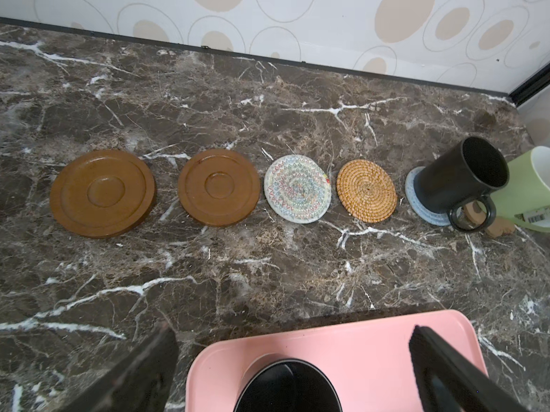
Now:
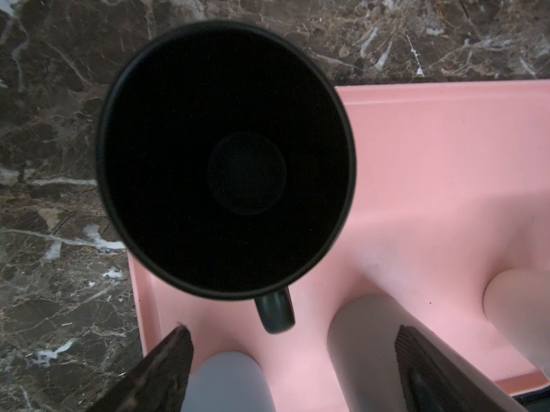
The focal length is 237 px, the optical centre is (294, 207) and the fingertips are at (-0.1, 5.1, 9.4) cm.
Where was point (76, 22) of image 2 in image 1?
[177, 295]
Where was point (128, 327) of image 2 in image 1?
out of view
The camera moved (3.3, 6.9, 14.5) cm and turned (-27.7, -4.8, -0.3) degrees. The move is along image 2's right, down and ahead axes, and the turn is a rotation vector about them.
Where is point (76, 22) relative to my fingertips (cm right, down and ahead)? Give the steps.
In image 1: (177, 295)
Lens distortion: small, but non-square pixels can throw off triangulation
Estimated depth ~ 16.0 cm
Right of the camera ~ -14.7 cm
Down from the camera ~ -11.8 cm
From the fingertips = (right, down, depth) - fingertips = (-14.7, -11.8, 16.0) - (-0.1, 5.1, 9.4) = (-14.6, -16.9, 6.6) cm
Between the fingers? no
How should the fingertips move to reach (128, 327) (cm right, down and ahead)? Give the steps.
In image 1: out of view, so can't triangulate
Estimated depth ~ 18.2 cm
Right of the camera ~ -12.7 cm
Down from the camera ~ 8.6 cm
From the fingertips = (right, down, depth) - fingertips = (-12.7, 8.6, 18.2) - (-0.1, 5.1, 9.4) = (-12.6, 3.5, 8.8) cm
Between the fingers? no
